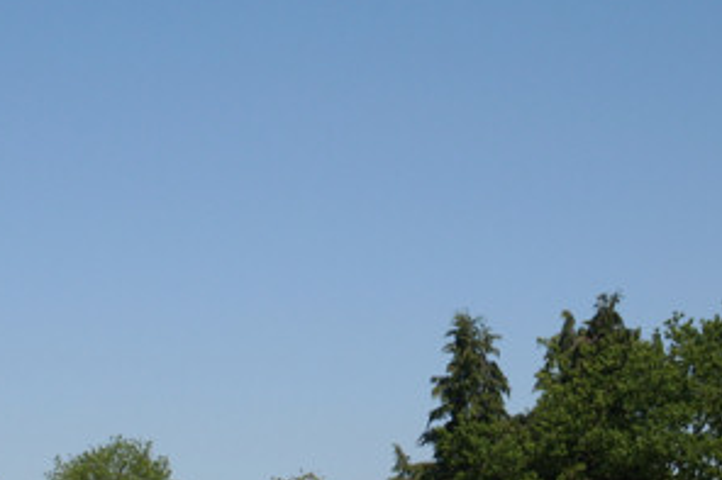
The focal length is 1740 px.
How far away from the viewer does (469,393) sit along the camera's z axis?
246 ft

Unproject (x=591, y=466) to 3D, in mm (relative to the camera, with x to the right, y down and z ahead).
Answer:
(8543, 8406, 63797)

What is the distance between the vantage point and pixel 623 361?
64639 millimetres

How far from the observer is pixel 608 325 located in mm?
78956

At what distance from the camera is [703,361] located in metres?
60.9

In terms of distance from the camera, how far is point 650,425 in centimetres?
6075

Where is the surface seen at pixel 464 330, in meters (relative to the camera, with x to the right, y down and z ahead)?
(4.56, 3.97, 76.20)

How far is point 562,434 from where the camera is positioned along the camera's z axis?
6249 centimetres

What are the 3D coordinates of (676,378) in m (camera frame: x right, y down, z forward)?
(11.17, 4.91, 60.89)

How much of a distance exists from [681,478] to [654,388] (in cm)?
334

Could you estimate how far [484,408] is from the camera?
245 feet

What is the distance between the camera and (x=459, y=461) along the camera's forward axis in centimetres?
6609

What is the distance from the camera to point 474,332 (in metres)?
76.2
